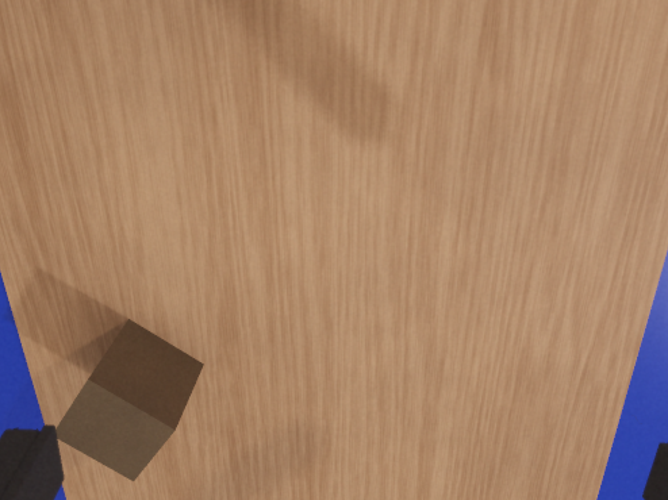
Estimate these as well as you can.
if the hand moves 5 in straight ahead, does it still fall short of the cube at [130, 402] No.
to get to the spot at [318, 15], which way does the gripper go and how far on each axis Left: 0.3 in, up: 2.9 in, forward: 2.7 in.
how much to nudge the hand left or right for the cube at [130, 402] Left: 2.4 in.
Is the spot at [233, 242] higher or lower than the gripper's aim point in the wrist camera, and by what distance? Up: 0.3 in.
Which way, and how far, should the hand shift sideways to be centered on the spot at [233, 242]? Left: 1.2 in.
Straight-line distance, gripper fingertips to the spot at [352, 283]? Approximately 2.9 in.
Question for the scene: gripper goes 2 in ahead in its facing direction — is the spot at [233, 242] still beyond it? Yes.
